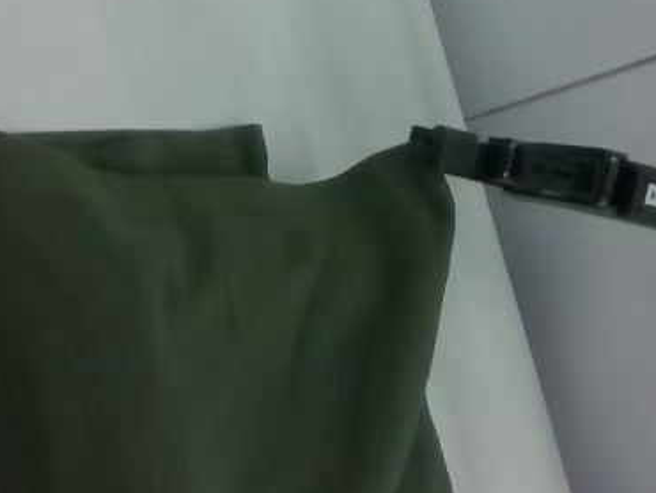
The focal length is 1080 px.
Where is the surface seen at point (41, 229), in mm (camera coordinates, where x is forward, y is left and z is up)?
(297, 80, 5)

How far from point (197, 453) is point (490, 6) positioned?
0.631 m

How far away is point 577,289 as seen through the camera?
884mm

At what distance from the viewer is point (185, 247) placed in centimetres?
37.3

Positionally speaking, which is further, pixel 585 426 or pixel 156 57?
pixel 585 426

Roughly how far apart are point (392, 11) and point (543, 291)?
26.7cm

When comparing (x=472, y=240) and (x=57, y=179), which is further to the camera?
(x=472, y=240)

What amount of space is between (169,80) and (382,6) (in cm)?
34.2

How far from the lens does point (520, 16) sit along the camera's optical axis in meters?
0.872

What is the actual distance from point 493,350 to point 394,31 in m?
0.237

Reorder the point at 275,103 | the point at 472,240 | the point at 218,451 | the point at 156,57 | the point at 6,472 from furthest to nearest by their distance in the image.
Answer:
the point at 472,240, the point at 275,103, the point at 156,57, the point at 218,451, the point at 6,472

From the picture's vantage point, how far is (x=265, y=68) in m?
0.545

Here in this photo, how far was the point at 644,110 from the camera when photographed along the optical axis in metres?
0.845

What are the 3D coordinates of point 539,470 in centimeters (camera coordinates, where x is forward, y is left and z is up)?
(80.3, -15.1, -16.2)

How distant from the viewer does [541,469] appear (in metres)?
0.809

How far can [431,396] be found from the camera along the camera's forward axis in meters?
0.639

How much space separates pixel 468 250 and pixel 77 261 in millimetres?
519

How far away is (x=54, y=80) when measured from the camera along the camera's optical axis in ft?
1.221

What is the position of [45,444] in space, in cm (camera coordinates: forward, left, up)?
(28.3, 7.5, -5.3)

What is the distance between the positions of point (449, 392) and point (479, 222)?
0.201 metres

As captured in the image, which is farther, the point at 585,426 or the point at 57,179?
the point at 585,426

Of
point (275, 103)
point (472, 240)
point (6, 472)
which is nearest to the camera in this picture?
point (6, 472)

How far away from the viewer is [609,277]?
0.872m
